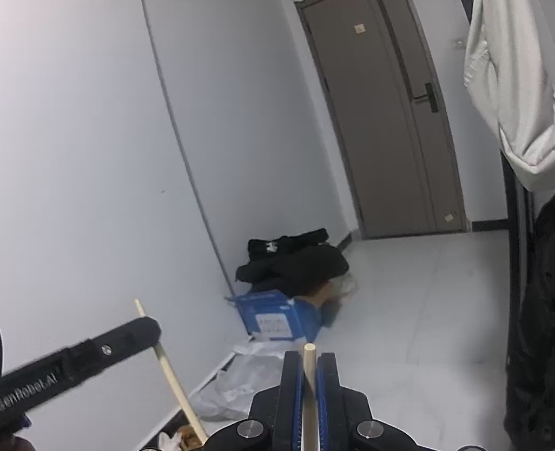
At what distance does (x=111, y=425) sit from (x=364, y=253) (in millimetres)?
1940

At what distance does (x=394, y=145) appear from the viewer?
2.271m

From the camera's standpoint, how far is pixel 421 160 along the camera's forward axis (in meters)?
2.190

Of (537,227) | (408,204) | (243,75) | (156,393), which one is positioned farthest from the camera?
(408,204)

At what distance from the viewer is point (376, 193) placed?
246.8 centimetres

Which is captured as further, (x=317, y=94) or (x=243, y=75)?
(x=317, y=94)

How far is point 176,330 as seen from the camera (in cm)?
118.8

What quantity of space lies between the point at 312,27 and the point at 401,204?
1.553 meters

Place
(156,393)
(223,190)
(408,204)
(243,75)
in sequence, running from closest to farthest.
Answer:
(156,393) < (223,190) < (243,75) < (408,204)

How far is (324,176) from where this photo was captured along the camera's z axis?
7.917 ft

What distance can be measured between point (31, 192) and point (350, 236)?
2267mm

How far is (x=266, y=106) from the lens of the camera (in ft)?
6.348

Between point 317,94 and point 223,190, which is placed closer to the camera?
point 223,190

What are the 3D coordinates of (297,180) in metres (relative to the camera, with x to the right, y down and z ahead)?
(0.121, -0.282, 2.088)

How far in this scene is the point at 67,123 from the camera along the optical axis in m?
0.946

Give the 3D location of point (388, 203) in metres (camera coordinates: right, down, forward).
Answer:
(0.836, -0.181, 2.443)

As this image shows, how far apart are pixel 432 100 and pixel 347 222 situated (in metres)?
1.166

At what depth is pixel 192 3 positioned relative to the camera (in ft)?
4.908

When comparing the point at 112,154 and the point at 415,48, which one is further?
the point at 415,48

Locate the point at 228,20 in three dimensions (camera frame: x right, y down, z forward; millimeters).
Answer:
(-321, -1240, 1719)

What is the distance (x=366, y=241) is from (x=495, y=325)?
1.470 meters

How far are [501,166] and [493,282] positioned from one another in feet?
3.049

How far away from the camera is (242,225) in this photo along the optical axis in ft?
5.268
